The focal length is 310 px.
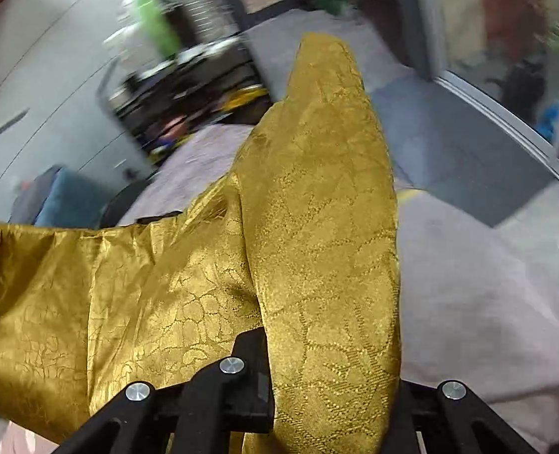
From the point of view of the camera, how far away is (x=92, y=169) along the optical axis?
121.1cm

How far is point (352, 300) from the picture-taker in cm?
7.1

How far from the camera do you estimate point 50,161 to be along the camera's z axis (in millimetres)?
1065

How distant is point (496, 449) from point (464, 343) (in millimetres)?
171

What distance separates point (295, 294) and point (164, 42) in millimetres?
748

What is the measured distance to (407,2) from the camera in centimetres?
107.9

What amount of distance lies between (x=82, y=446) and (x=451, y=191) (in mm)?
1220

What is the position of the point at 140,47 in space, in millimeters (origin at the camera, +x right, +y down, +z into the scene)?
(-335, -425, 582)

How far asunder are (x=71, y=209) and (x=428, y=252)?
1141mm

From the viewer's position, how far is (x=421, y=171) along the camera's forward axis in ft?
3.74

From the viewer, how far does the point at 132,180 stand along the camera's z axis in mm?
1323

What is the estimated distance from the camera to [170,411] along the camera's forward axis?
0.212 feet

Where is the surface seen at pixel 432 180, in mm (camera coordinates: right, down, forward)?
(601, -184, 1094)

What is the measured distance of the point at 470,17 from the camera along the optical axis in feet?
3.49

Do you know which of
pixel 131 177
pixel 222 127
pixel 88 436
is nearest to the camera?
pixel 88 436

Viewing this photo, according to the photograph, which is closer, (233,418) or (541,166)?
(233,418)

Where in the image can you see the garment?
(174, 298)

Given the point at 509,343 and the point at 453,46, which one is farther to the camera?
the point at 453,46
